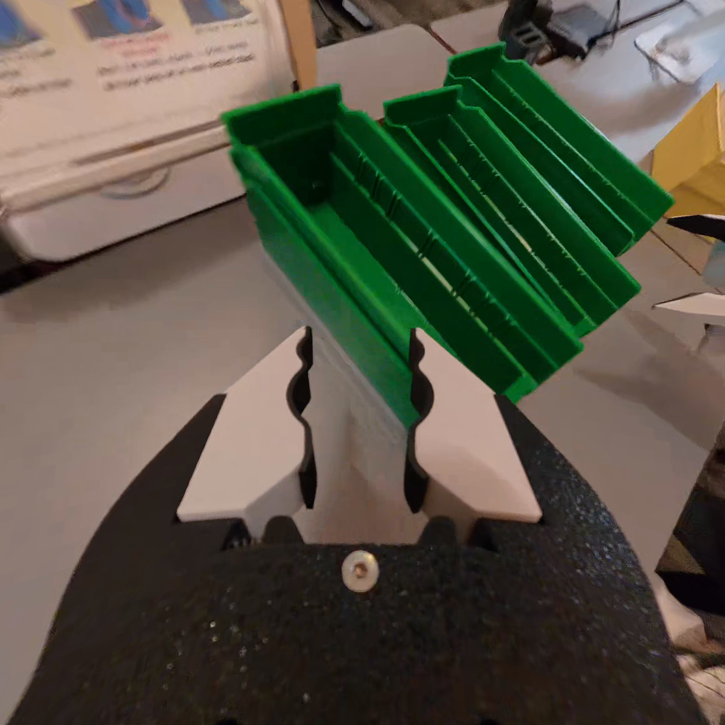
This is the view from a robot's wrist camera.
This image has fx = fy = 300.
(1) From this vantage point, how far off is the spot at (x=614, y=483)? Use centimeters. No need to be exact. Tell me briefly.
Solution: In this image, the depth of the spot at (x=614, y=483) is roughly 32 centimeters.
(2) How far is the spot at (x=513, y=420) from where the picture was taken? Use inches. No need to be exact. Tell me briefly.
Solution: The range from the camera to the spot at (x=513, y=420) is 3 inches.
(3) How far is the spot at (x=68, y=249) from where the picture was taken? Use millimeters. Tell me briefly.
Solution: The range from the camera to the spot at (x=68, y=249) is 283 millimeters.
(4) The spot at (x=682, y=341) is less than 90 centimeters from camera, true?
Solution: yep
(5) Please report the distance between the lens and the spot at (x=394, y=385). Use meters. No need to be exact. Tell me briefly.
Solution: The distance between the lens and the spot at (x=394, y=385) is 0.24 meters.
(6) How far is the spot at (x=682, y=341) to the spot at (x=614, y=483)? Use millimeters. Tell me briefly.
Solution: The distance from the spot at (x=682, y=341) to the spot at (x=614, y=483) is 246 millimeters.
